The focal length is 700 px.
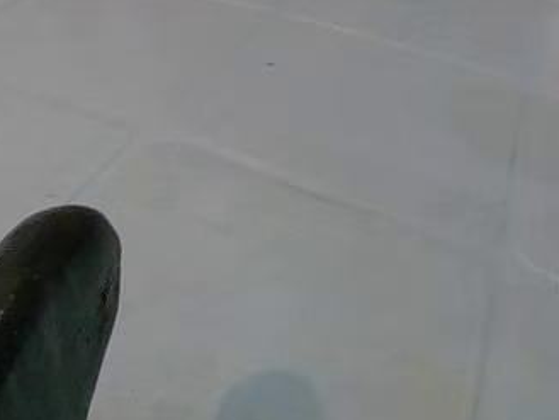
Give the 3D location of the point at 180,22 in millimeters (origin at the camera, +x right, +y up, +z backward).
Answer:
(-42, 80, -298)

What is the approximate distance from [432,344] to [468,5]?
0.223 m

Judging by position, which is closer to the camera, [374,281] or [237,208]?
[374,281]

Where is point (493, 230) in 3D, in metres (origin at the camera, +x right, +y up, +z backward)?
(0.061, -0.006, -0.195)

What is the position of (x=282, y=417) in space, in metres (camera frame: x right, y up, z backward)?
(0.001, -0.043, -0.142)

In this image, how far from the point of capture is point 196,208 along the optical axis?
0.645ft

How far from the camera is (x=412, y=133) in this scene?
9.19 inches

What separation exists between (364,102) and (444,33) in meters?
0.080

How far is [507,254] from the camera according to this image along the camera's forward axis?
0.611ft

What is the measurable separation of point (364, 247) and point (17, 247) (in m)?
0.116

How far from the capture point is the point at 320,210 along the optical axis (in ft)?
0.650

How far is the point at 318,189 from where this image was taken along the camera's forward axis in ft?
0.675

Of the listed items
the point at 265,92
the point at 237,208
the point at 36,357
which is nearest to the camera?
the point at 36,357

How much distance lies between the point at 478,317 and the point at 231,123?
0.108 metres

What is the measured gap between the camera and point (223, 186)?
0.205 meters

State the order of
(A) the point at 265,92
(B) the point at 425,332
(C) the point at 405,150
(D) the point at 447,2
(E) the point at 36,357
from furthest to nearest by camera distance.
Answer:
(D) the point at 447,2 > (A) the point at 265,92 > (C) the point at 405,150 > (B) the point at 425,332 > (E) the point at 36,357

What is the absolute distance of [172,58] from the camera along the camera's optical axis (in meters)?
0.270

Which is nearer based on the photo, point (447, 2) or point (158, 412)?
point (158, 412)

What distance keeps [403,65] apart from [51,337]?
224mm

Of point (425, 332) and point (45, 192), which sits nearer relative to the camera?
point (425, 332)

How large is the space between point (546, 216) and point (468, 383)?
0.071 metres

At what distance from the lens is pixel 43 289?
7.5 cm

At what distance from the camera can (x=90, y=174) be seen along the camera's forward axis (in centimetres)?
20.7
